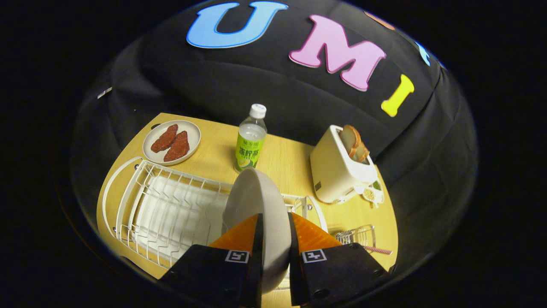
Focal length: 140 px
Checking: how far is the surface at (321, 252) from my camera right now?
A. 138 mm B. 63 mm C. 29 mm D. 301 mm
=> B
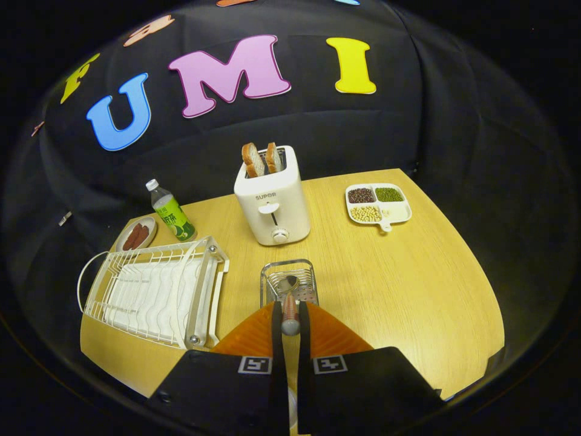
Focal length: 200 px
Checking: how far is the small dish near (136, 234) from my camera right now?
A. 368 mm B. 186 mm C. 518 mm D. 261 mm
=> C
